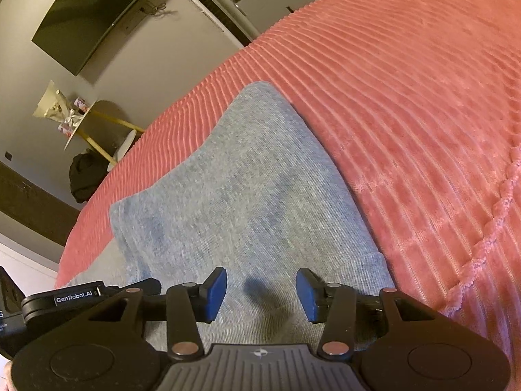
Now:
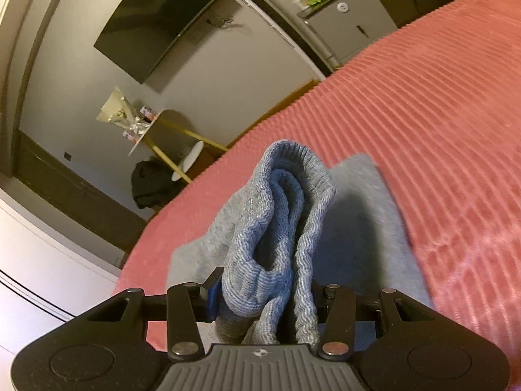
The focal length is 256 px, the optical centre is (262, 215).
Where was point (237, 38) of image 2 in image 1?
[169, 24]
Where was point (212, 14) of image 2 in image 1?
[146, 2]
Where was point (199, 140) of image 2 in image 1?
[132, 129]
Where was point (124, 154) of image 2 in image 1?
[60, 149]
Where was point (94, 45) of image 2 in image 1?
[32, 40]
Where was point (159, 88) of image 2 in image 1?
[93, 79]
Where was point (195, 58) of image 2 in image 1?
[127, 47]
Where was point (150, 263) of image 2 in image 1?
[79, 249]
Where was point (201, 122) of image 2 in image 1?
[134, 110]
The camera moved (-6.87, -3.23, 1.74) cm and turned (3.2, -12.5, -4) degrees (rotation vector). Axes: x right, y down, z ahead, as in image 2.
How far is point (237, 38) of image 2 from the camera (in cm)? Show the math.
Same point in image 1: (169, 24)
Lens distortion: too large to triangulate
Estimated depth ≈ 142.5 cm
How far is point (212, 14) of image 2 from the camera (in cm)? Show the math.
Same point in image 1: (146, 2)
Lens distortion: too large to triangulate
Estimated depth ≈ 128.4 cm
